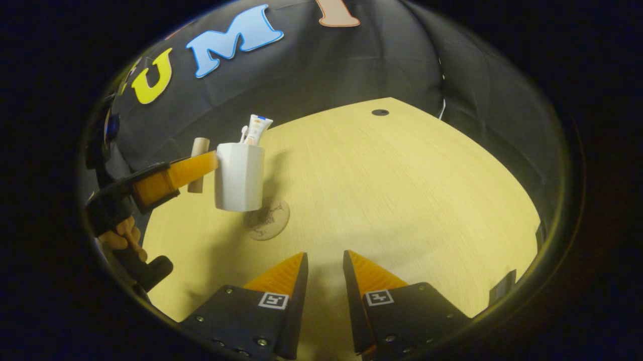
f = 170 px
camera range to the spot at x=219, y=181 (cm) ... 18.8
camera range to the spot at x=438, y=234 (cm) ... 16.5
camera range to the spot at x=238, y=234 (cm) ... 24.5
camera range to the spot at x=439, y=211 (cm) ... 18.8
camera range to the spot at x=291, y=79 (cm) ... 42.4
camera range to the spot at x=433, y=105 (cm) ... 49.2
